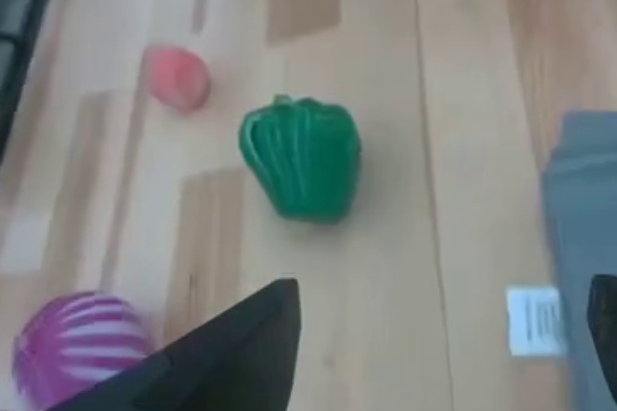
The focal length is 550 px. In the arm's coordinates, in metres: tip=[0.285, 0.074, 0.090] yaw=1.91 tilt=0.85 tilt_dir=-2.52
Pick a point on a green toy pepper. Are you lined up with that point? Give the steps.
Green toy pepper: pixel (300, 142)
Spot straight below the gripper: (509, 372)
Gap right in the picture ≈ -0.072 m
Gap up in the picture ≈ 0.088 m
Picture right, in the arm's axes = (cos(yaw), sin(yaw)) = (cos(1.91), sin(1.91)) = (-0.333, 0.943)
Picture up, in the arm's axes = (-sin(yaw), cos(yaw)) = (-0.943, -0.333)
Move = gap right · picture right + gap up · picture up = -0.072 · (-0.333, 0.943) + 0.088 · (-0.943, -0.333) = (-0.059, -0.097) m
Goal = tip + move = (0.285, 0.074) + (-0.059, -0.097) = (0.226, -0.023) m
Distance to move = √((-0.059)² + (-0.097)²) = 0.114 m
Lined up (within 0.02 m)? 0.114 ≥ 0.02, so no
